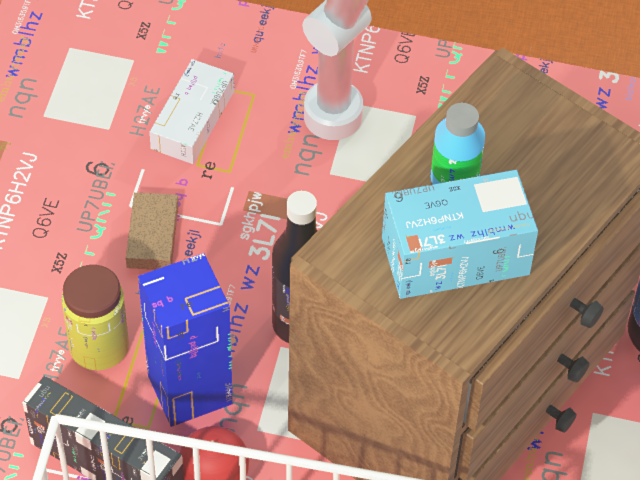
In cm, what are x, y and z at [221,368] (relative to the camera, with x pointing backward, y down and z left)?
(-215.0, 13.4, 10.2)

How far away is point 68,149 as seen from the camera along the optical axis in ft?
7.898

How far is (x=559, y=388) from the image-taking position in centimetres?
215.4

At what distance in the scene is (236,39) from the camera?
250.3cm

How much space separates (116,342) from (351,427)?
11.22 inches

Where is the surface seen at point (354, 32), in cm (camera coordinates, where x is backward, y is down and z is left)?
(-228.0, -22.9, -3.8)

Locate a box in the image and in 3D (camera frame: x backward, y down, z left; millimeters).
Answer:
(152,231), at (-2319, -10, 188)

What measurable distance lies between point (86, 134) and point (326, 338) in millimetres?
555

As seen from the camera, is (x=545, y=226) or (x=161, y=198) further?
(x=161, y=198)

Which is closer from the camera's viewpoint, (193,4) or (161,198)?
(161,198)

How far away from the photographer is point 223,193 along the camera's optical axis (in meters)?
2.377

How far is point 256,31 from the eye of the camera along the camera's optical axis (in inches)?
98.86

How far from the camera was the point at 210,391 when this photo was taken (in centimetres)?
218.0

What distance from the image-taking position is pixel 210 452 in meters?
2.115

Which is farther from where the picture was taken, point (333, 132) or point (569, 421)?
point (333, 132)

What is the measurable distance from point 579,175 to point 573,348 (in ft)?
0.662

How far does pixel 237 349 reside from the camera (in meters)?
2.262

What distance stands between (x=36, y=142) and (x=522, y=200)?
29.07 inches
